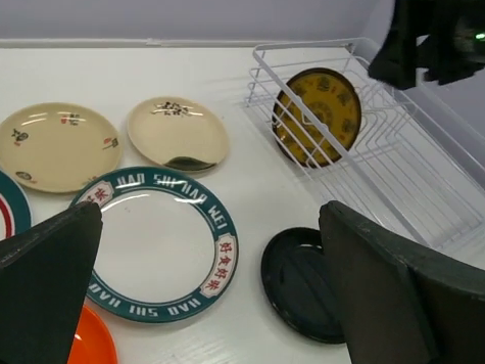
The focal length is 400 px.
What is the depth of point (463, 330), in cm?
6.2
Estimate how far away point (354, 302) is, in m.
0.113
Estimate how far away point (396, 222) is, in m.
0.618
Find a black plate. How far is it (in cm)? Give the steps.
Position in the image: (294, 266)
Edges: (285, 231), (309, 337)
Size in the image = sqrt((309 - 285)^2 + (337 - 231)^2) = 109 px
Real size: about 13.2 cm
Distance from the camera = focal length * real size / size in the image = 400 * 13.2 / 109 = 48.4 cm
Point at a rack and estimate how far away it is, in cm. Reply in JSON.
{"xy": [419, 171], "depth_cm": 72.9}
